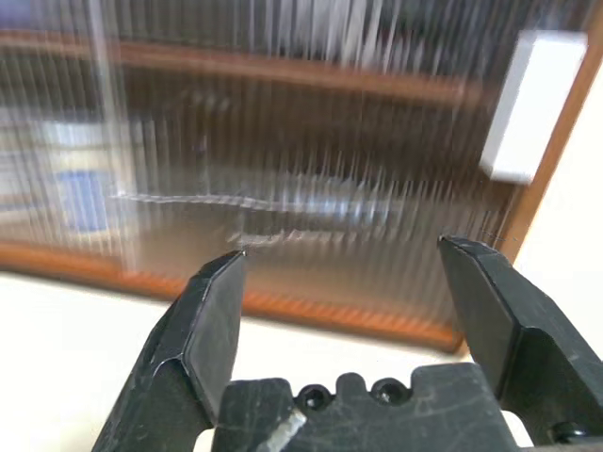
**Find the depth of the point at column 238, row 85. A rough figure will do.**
approximately 23 cm

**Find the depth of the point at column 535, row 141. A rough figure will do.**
approximately 21 cm

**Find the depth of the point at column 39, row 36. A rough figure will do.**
approximately 22 cm

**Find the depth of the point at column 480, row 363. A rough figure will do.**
approximately 8 cm

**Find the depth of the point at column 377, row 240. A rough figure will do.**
approximately 26 cm

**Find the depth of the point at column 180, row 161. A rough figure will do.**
approximately 25 cm

